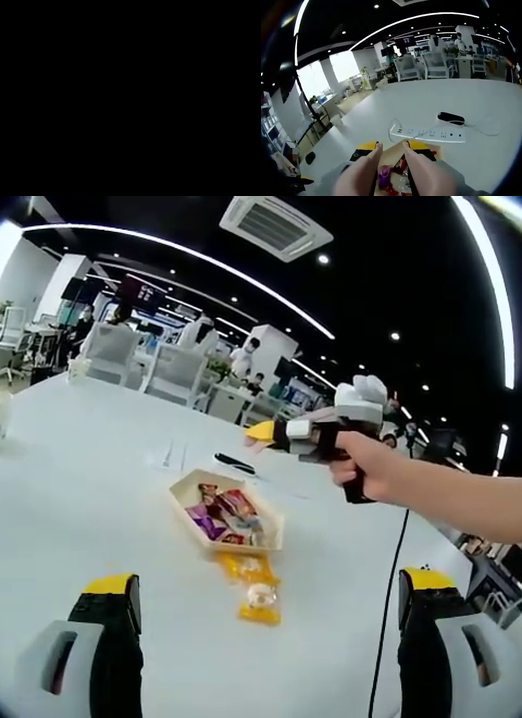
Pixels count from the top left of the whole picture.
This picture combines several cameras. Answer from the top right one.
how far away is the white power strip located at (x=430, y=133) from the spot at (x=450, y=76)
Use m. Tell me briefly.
Somewhere around 1.60 m.
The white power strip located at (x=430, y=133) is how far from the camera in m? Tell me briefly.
I'd estimate 0.27 m.
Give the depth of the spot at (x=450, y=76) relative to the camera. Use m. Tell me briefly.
Looks like 1.37 m.
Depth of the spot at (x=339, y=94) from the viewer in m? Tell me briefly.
I'd estimate 4.09 m.
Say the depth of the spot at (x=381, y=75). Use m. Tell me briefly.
About 3.60 m from the camera.
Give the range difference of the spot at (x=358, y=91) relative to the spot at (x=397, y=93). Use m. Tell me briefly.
The spot at (x=358, y=91) is 3.68 m farther back.
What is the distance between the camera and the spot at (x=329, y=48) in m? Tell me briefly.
2.68 m or so.
